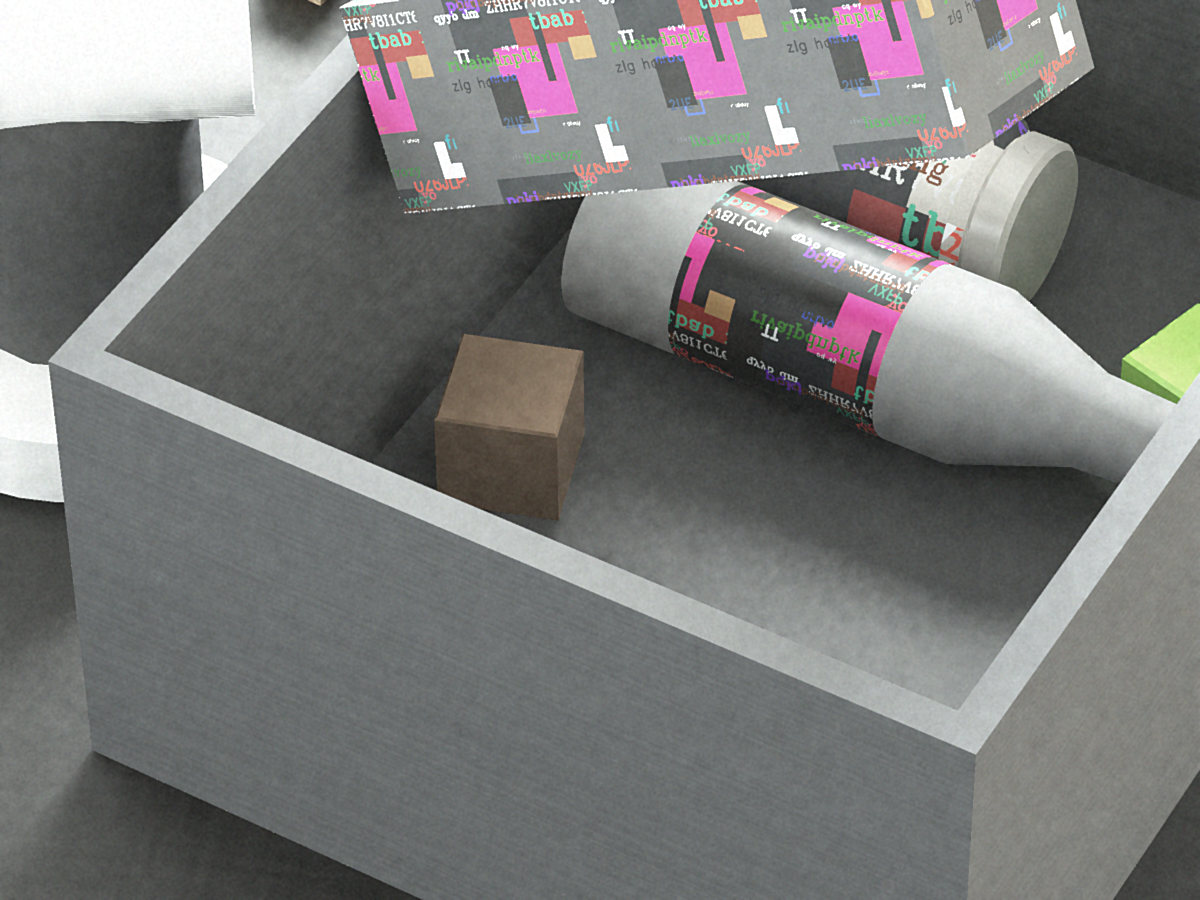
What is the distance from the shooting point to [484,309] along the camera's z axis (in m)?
1.835

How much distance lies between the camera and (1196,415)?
5.175ft

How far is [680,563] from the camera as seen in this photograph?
176.7 cm

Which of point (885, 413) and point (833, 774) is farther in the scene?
point (885, 413)

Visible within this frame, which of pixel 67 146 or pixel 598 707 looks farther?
pixel 67 146

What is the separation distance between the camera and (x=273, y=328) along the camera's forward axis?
1.696 m

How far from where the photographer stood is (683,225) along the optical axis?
5.879 feet

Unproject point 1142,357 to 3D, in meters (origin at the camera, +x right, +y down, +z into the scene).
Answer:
(0.173, -0.030, 1.779)

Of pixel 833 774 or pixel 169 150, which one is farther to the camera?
pixel 169 150

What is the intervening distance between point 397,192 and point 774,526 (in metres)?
0.163

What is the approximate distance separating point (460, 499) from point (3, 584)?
148mm

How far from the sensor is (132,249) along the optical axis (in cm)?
175.5

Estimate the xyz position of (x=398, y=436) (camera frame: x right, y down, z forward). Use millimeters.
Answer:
(-65, -4, 1808)

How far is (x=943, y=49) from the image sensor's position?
61.21 inches

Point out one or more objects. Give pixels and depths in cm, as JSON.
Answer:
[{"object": "cube", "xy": [510, 426], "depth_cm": 175.5}]

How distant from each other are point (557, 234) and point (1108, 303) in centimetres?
18.6

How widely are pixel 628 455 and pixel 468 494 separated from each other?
2.24 inches

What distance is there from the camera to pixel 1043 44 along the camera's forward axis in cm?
159.4
